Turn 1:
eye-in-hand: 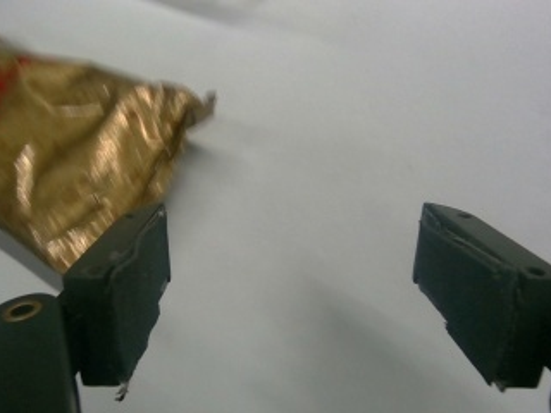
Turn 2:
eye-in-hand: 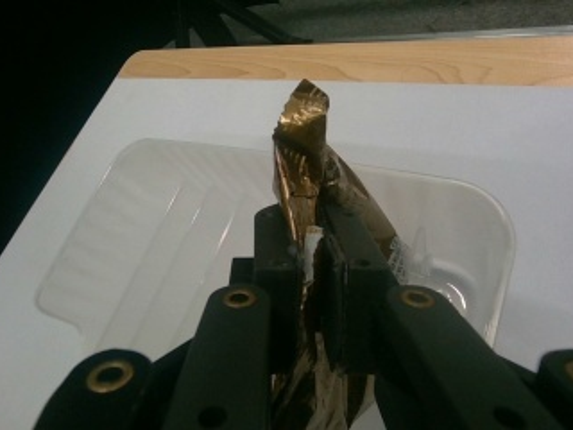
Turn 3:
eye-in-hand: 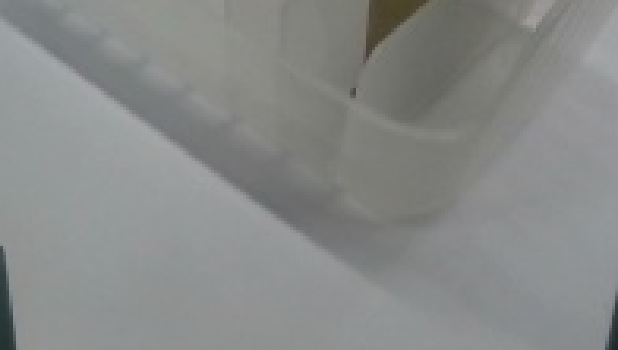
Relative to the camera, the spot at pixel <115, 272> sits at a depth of 215 millimeters.
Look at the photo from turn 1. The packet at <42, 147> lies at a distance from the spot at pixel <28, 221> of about 30 millimeters.
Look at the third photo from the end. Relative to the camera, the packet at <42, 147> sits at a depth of 140 millimeters.
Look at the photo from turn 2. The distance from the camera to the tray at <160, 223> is 273 millimeters.
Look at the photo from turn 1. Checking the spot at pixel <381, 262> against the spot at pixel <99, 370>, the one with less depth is the spot at pixel <99, 370>.
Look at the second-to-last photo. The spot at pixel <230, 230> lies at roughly 256 millimeters from the camera.
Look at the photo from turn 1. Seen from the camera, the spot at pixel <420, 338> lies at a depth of 130 millimeters.
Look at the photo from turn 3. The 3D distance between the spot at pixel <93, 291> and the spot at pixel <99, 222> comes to 27 millimeters.
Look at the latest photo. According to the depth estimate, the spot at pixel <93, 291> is 210 millimeters from the camera.
